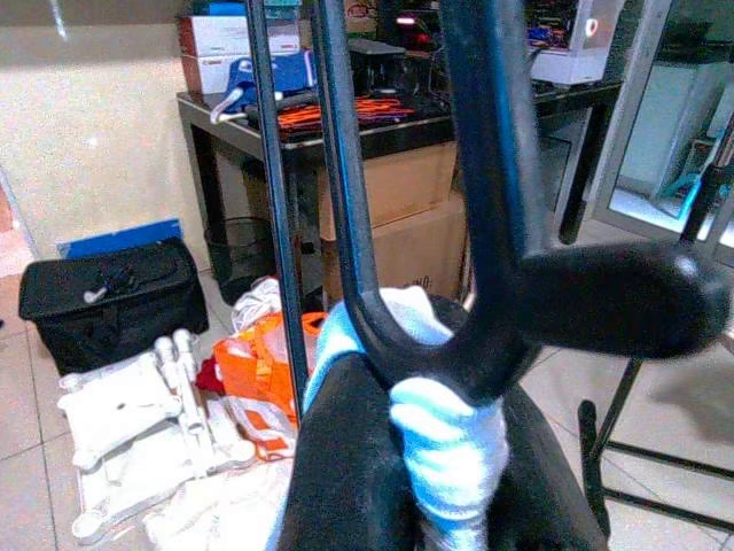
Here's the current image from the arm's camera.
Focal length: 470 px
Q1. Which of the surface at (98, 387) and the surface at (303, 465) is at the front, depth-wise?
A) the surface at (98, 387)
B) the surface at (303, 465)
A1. B) the surface at (303, 465)

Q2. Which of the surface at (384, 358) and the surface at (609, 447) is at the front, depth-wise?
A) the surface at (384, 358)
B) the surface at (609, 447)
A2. A) the surface at (384, 358)

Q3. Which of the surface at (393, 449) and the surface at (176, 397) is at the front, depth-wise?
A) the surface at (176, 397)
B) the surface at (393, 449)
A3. B) the surface at (393, 449)

